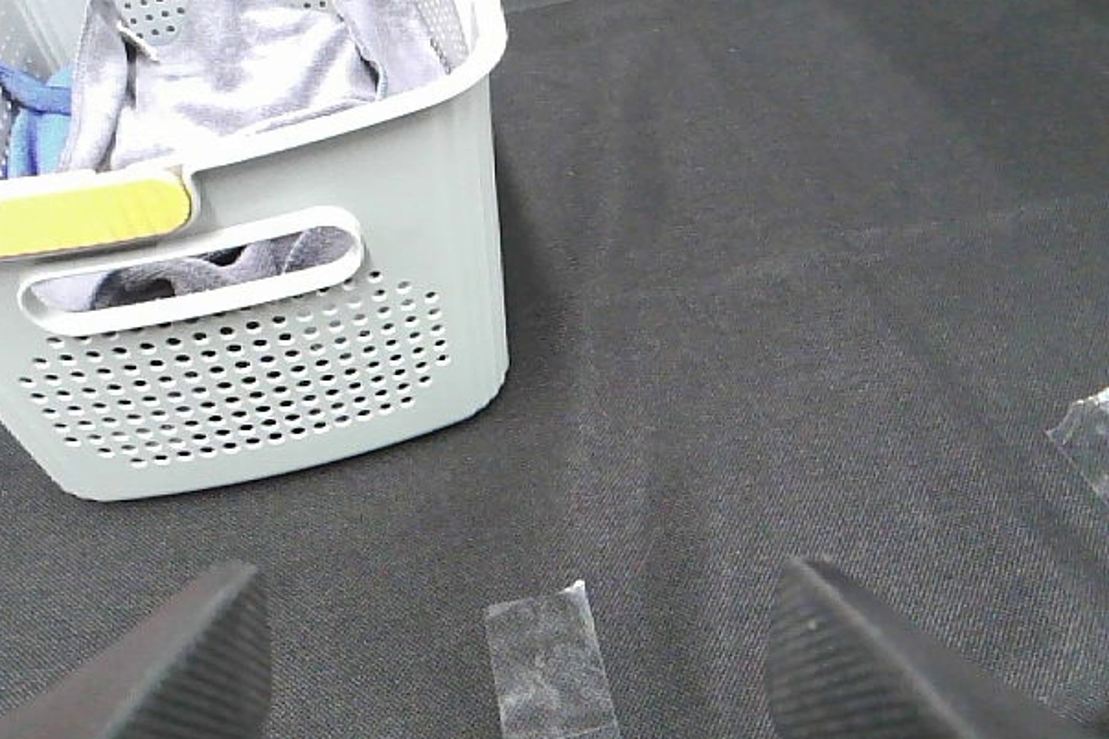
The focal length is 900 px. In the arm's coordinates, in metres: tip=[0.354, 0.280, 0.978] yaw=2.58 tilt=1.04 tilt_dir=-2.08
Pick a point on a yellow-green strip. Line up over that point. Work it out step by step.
Yellow-green strip: pixel (61, 217)
Spot straight below the gripper: below the image
Error right in the image ~ -0.150 m
Error up in the image ~ 0.174 m
Image right, in the arm's axes = (cos(yaw), sin(yaw)) = (cos(2.58), sin(2.58)) = (-0.846, 0.533)
Image up, in the arm's axes = (-sin(yaw), cos(yaw)) = (-0.533, -0.846)
Move = error right * image right + error up * image up = -0.150 * (-0.846, 0.533) + 0.174 * (-0.533, -0.846) = (0.034, -0.227) m
New position = tip + move = (0.354, 0.280) + (0.034, -0.227) = (0.388, 0.053) m
Distance to move = sqrt(0.034**2 + (-0.227)**2) = 0.230 m
Lined up before the move (within 0.02 m)? 0.230 >= 0.02, so no
